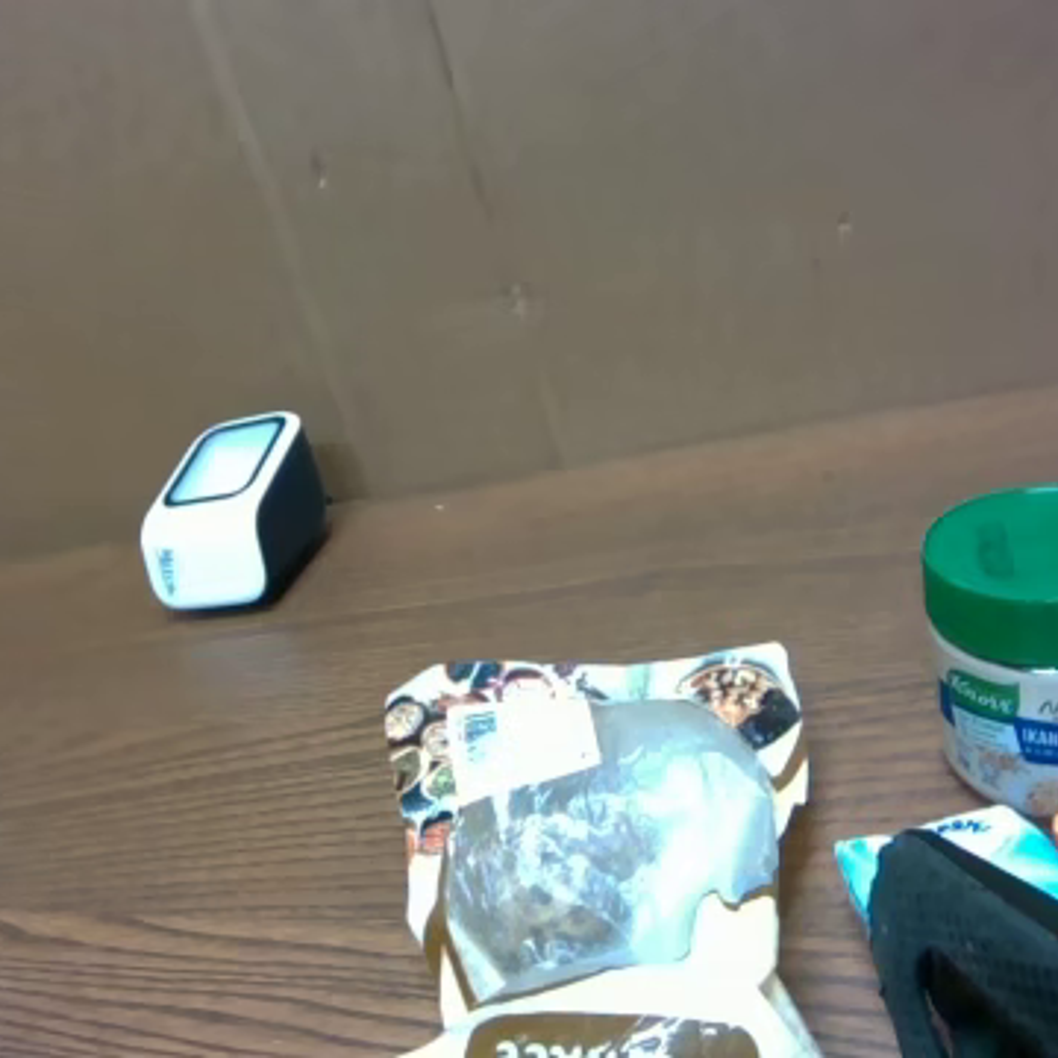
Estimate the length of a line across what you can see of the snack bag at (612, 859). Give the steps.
Physical span ≈ 11.4 cm
Endpoints: (409, 872), (775, 850)
Span in pixels = sqrt((775 - 409)^2 + (872 - 850)^2) = 367 px
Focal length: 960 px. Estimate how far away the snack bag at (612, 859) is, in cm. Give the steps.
Depth = focal length * physical span / span in pixels = 960 * 11.4 / 367 = 29.8 cm
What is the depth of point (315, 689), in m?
0.49
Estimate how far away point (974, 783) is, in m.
0.30
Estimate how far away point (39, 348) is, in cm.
74.7
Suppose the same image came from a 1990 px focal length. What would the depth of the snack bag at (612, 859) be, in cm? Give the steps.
Depth = focal length * physical span / span in pixels = 1990 * 11.4 / 367 = 61.8 cm
